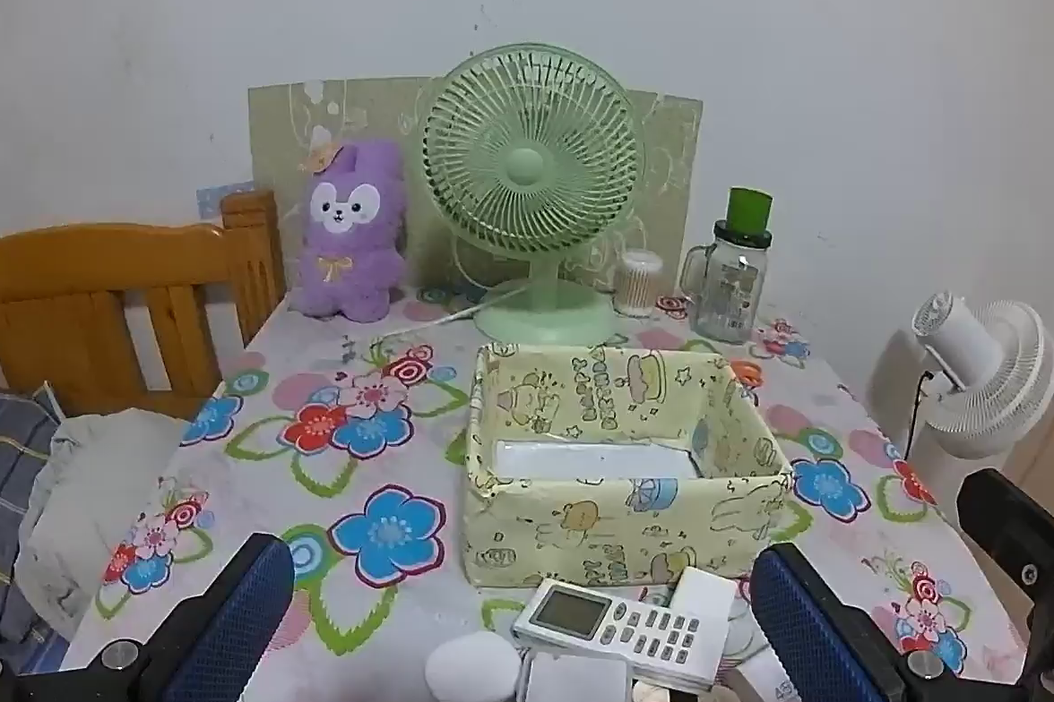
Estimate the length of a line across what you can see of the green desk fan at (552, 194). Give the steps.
Physical size: about 19.2 cm
Edges: (428, 187), (630, 199)
Size in pixels = sqrt((630 - 428)^2 + (199 - 187)^2) = 202 px
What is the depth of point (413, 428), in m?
0.477
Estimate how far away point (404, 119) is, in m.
0.624
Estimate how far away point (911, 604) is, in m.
0.314
